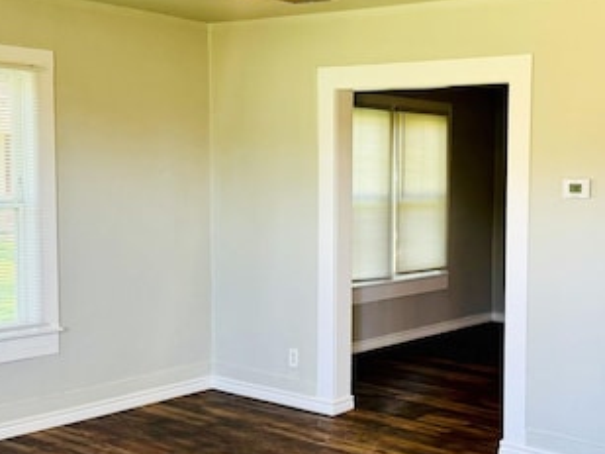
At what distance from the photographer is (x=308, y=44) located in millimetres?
5440

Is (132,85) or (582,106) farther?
(132,85)

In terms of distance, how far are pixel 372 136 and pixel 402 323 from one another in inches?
67.7

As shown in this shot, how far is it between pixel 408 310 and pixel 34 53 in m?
3.96

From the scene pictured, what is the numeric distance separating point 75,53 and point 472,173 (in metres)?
4.21

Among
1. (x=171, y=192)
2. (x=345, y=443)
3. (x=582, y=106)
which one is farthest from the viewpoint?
(x=171, y=192)

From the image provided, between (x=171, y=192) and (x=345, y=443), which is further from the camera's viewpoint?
(x=171, y=192)

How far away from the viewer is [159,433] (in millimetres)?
5180

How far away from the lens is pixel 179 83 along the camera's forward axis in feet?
19.1

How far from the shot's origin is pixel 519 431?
450 cm

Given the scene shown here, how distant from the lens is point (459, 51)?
15.3ft

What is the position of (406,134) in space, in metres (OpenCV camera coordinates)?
(0.91, -0.81, 7.51)

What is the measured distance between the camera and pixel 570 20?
4.19 meters

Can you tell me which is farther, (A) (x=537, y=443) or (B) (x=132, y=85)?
(B) (x=132, y=85)

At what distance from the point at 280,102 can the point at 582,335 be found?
248 cm

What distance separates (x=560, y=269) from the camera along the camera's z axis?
14.1ft

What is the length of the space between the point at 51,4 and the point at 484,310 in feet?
16.8

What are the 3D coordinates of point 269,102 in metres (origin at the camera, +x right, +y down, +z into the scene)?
(-0.20, -0.80, 5.69)

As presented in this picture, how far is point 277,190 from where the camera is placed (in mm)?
5697

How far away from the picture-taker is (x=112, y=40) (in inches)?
216

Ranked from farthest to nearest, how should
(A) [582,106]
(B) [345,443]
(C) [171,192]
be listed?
(C) [171,192], (B) [345,443], (A) [582,106]

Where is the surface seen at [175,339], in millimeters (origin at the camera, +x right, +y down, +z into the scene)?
(-834, 754, 5943)

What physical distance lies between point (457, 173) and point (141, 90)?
11.4 ft
